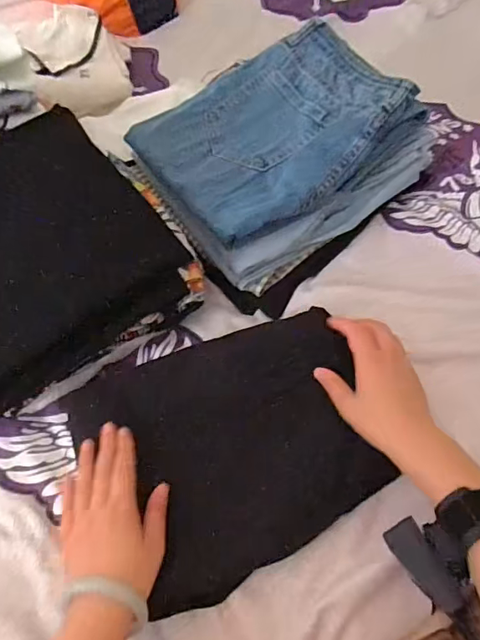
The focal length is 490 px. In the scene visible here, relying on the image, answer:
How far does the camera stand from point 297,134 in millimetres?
581

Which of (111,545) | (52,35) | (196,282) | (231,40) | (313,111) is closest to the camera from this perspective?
(111,545)

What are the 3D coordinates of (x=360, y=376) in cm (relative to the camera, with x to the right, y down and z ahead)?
(10.8, 5.1, 44.3)

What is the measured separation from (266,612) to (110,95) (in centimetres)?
71.4

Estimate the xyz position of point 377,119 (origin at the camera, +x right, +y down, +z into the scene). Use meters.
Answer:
(0.156, -0.227, 0.556)

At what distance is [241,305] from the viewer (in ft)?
1.92

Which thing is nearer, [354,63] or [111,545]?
[111,545]

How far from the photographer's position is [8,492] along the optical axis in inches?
19.27

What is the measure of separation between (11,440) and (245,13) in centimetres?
84.6

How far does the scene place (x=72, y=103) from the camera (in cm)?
73.2

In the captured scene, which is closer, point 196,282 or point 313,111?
point 196,282

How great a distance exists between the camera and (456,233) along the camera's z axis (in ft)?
2.02

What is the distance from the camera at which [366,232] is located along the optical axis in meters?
0.63

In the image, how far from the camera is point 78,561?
0.41 meters

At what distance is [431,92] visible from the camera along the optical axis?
791 millimetres

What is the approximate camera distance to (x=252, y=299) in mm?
587

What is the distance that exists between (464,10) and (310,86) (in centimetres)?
43.9

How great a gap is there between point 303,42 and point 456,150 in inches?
10.20

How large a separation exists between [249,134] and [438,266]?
27.3 centimetres

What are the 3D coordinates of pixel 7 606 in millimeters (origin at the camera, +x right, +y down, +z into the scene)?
(-207, 255, 438)

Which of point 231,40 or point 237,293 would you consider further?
point 231,40

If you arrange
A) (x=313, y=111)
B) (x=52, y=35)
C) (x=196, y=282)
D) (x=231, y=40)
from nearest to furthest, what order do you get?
(x=196, y=282)
(x=313, y=111)
(x=52, y=35)
(x=231, y=40)

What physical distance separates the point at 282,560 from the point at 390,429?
15.4cm
